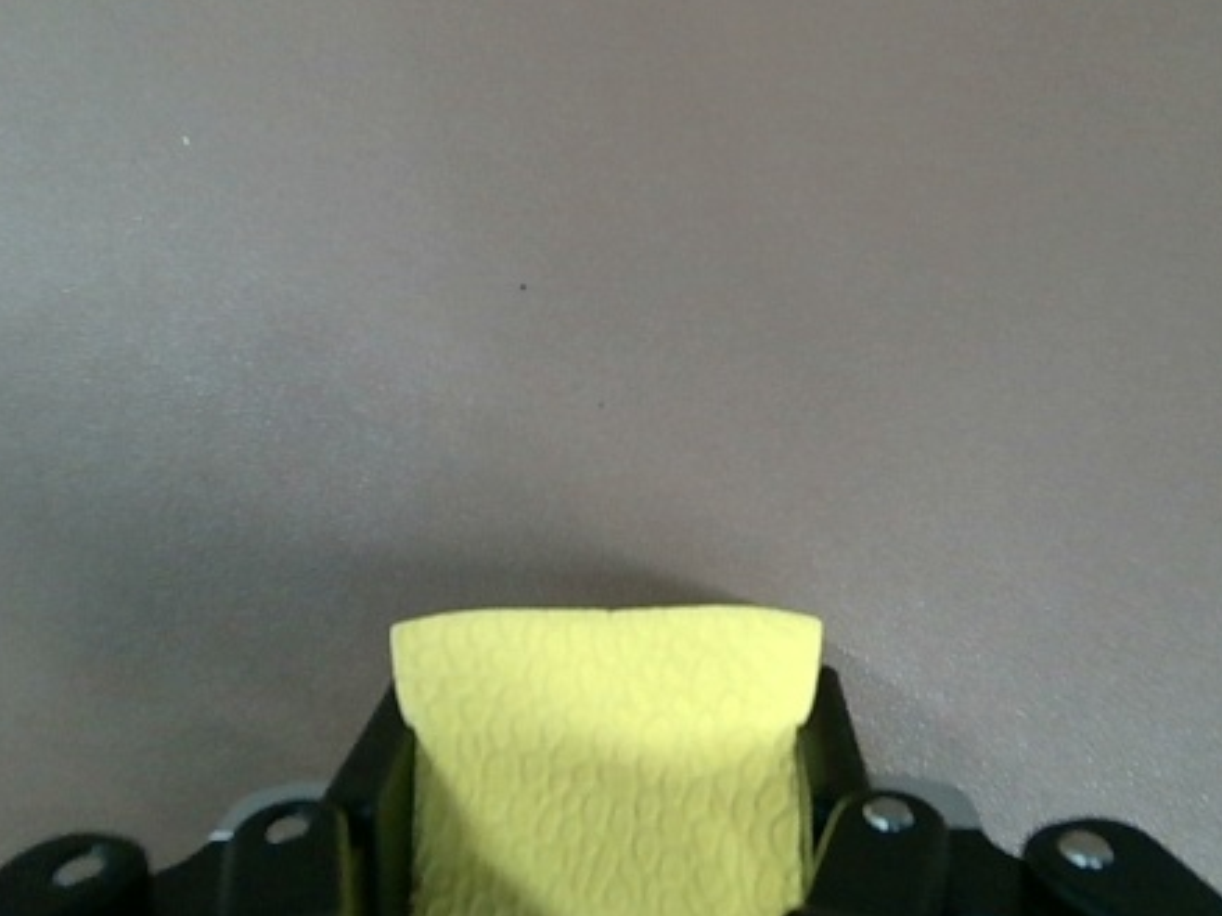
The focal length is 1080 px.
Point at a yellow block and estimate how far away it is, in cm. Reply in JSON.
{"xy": [611, 792], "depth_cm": 12.6}
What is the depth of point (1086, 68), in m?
0.231
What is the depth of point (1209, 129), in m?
0.226
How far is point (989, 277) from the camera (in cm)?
21.7
